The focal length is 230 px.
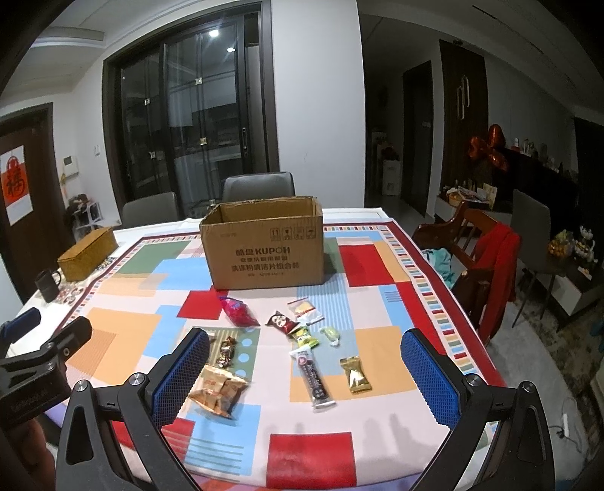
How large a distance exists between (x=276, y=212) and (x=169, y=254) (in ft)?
1.269

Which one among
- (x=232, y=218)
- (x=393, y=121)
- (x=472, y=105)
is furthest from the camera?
(x=393, y=121)

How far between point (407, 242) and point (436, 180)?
7.537ft

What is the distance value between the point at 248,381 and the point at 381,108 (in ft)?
14.530

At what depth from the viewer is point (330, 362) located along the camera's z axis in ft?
1.056

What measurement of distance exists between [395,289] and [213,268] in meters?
0.374

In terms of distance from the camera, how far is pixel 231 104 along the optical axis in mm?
1353

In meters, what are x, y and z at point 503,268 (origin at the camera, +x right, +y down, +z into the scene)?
(0.596, 0.024, 0.511)

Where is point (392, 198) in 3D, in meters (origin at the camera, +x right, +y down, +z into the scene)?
(1.408, -0.999, 3.502)

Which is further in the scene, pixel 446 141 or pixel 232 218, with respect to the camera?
pixel 446 141

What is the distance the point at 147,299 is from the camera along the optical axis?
0.456m

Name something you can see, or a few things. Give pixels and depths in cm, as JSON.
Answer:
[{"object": "gold candy", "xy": [355, 374], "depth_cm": 29.3}, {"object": "dark bar", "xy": [315, 378], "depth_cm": 28.4}, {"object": "open cardboard box", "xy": [264, 251], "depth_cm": 43.2}, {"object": "orange-brown pack", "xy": [218, 389], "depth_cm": 24.5}, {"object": "pink bag", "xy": [238, 312], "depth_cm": 37.7}]

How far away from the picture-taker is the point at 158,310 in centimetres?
42.3

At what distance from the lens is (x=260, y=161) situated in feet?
5.178

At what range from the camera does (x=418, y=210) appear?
2.969m

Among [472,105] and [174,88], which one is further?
[472,105]

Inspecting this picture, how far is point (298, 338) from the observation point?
0.352m

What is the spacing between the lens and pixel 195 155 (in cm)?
155.2
